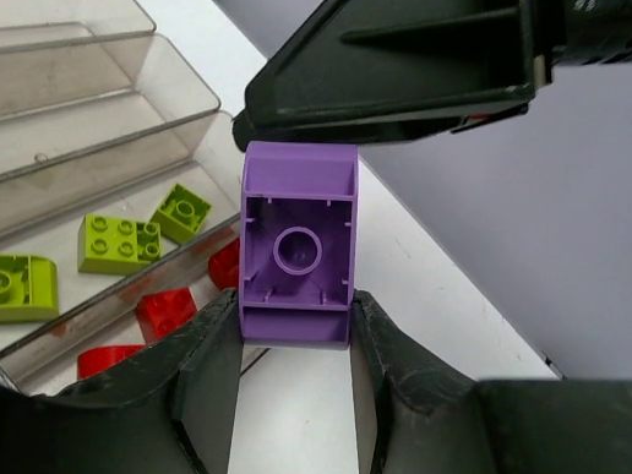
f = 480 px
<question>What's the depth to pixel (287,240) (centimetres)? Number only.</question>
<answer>13.7</answer>
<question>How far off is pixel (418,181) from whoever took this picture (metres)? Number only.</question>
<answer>0.580</answer>
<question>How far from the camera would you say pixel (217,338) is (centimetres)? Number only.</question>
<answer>10.4</answer>
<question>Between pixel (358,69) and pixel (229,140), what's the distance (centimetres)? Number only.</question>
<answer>25.3</answer>
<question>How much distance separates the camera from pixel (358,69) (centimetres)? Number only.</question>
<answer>13.8</answer>
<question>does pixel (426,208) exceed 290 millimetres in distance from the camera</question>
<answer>Yes</answer>
